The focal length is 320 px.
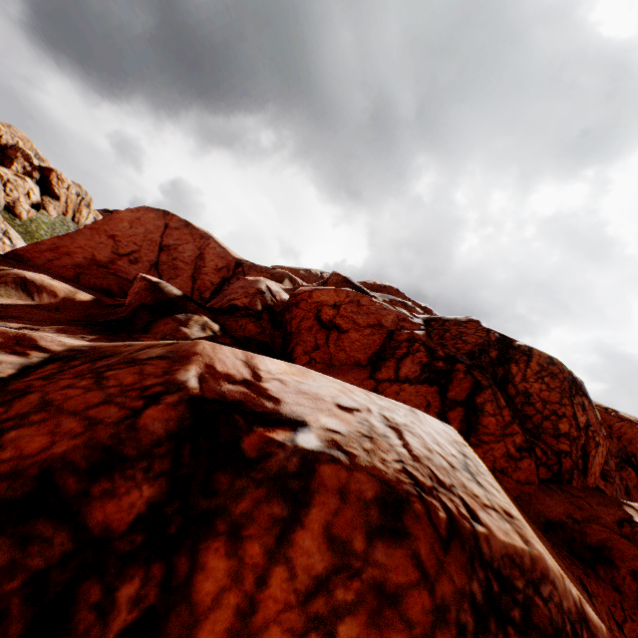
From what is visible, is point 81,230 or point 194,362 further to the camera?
point 81,230

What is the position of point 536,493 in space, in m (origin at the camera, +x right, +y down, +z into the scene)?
(8.41, 6.76, 12.32)

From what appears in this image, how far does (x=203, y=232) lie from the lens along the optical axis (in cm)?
2894

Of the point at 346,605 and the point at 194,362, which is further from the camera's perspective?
the point at 194,362

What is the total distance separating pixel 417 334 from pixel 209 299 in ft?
52.4

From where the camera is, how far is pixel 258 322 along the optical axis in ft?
55.7

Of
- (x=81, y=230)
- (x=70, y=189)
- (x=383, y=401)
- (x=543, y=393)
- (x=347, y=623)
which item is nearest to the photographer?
(x=347, y=623)

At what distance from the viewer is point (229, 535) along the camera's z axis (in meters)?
3.50

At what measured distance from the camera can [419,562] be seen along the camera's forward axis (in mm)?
3389

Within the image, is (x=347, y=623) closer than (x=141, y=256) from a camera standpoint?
Yes

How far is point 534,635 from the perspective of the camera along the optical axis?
3.82 metres

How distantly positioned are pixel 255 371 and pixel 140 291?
13.2m

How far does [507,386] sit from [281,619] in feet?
48.7

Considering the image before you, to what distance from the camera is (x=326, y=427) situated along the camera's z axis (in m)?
4.75

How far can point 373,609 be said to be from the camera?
10.5 feet

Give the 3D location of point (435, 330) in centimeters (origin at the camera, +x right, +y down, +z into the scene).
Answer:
(585, 58, 1606)

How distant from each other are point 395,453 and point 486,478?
2.70 meters

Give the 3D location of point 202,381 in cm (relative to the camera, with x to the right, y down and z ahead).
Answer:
(-168, 90, 462)

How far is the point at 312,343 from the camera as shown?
1516 cm

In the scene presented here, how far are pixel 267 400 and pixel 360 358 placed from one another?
997 cm

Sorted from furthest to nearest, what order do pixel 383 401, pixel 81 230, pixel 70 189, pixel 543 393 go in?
1. pixel 70 189
2. pixel 81 230
3. pixel 543 393
4. pixel 383 401

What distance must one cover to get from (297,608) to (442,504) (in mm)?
2041

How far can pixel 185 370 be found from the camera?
473 cm
